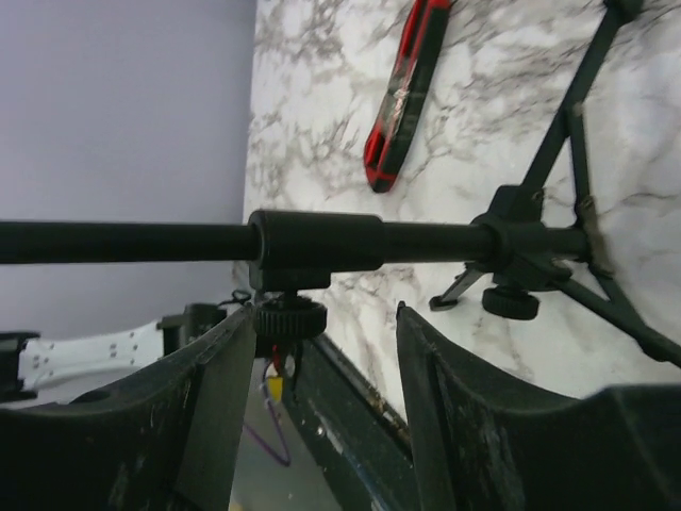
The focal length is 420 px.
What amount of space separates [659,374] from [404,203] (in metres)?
0.198

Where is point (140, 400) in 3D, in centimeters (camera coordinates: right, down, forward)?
(-3.3, 2.3, 6.8)

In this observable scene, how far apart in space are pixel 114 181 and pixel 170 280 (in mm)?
208

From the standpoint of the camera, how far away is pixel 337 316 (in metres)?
0.433

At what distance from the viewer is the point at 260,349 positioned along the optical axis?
57.4cm

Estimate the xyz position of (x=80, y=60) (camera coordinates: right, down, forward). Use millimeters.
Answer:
(-412, -309, 646)

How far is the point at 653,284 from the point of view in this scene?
0.170 meters

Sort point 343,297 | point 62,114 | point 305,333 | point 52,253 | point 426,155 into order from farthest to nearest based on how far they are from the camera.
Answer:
point 62,114
point 343,297
point 426,155
point 305,333
point 52,253

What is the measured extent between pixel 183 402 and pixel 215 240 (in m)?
0.052

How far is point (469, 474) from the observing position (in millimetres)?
63

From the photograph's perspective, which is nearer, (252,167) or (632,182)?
(632,182)

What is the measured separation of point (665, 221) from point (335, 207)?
304 millimetres

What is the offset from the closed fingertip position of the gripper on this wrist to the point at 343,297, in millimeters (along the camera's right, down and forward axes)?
(6, 20, 273)

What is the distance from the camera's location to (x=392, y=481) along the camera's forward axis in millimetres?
346

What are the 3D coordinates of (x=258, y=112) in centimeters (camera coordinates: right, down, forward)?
(-14.1, -24.0, 68.9)

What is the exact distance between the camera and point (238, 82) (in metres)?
0.752

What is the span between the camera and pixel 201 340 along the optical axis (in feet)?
0.355

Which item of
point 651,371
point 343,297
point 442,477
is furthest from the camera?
point 343,297

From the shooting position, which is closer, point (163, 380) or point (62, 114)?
point (163, 380)

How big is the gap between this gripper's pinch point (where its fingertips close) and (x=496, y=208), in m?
0.082

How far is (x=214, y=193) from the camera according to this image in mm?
788

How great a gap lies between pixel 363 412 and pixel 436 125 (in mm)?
259

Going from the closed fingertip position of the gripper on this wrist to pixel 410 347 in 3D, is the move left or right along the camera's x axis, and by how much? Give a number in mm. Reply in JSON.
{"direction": "right", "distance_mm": 24}

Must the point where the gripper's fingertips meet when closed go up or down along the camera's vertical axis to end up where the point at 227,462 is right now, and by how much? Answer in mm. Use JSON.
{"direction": "down", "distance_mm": 31}

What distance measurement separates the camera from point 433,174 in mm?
294

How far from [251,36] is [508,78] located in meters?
0.639

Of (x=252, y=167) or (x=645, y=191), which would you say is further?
(x=252, y=167)
